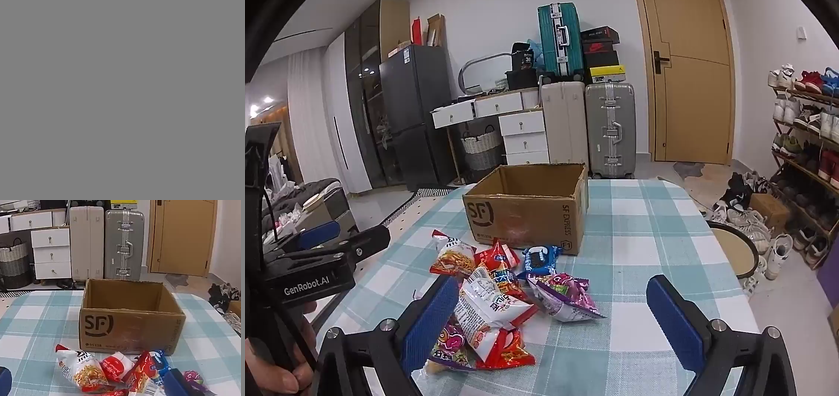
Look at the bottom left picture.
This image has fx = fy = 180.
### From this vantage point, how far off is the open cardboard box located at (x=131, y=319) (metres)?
Roughly 0.42 meters

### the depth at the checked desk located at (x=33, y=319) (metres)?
Roughly 0.57 meters

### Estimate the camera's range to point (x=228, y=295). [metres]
Roughly 2.38 meters

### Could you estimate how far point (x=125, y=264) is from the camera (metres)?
Roughly 2.22 meters

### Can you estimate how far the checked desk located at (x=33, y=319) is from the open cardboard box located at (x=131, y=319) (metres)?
Roughly 0.35 meters

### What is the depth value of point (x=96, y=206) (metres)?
Roughly 1.94 meters

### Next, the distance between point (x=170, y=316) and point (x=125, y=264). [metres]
Roughly 1.85 meters

